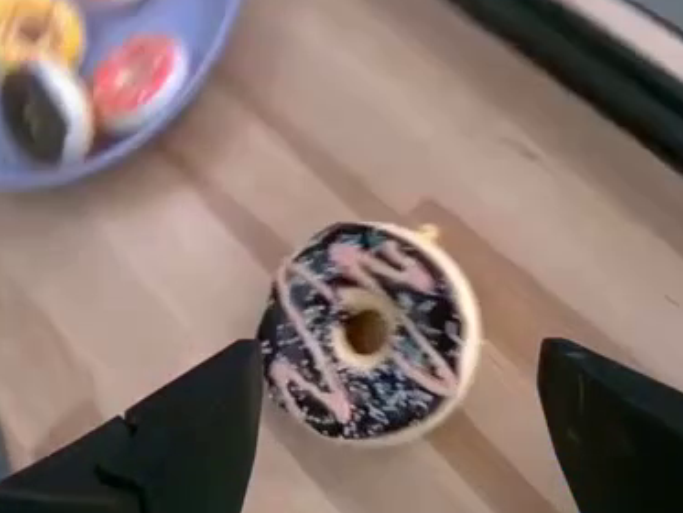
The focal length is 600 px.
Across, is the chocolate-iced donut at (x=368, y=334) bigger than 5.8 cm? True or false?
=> True.
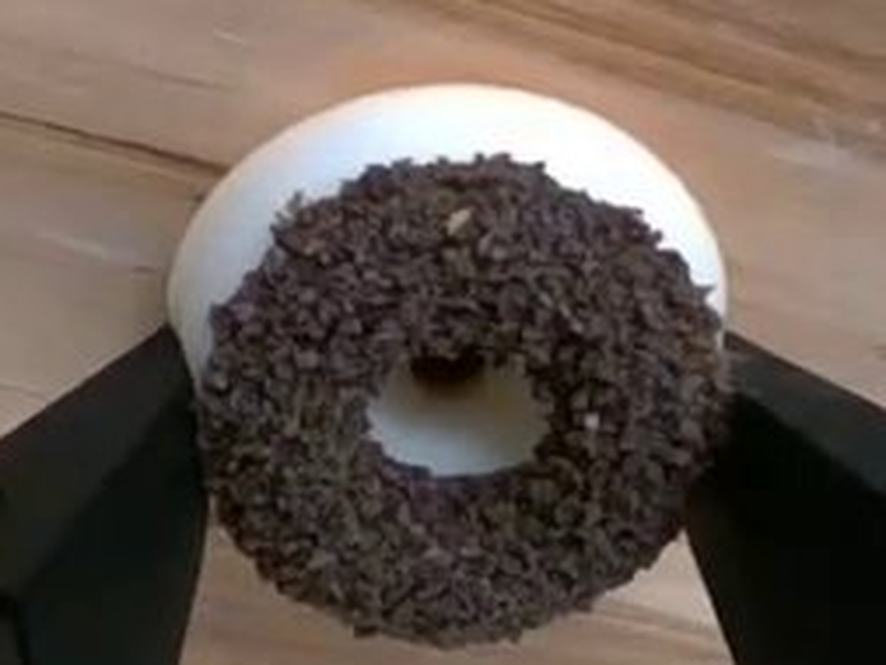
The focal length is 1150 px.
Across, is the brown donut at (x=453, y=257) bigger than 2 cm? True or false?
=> True.
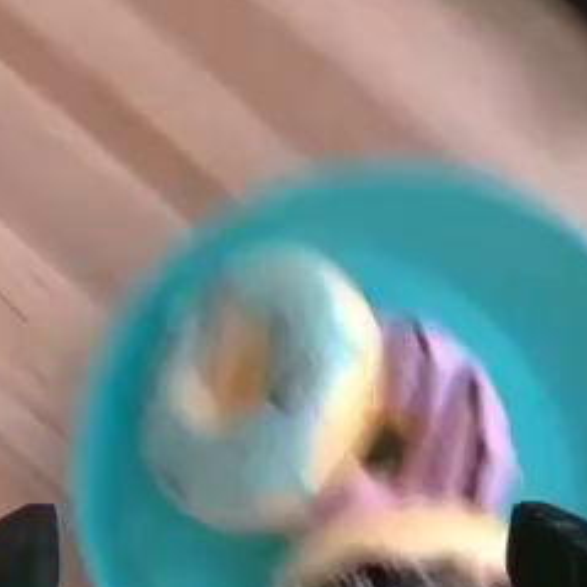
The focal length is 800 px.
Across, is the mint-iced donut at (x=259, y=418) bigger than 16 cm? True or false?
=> False.
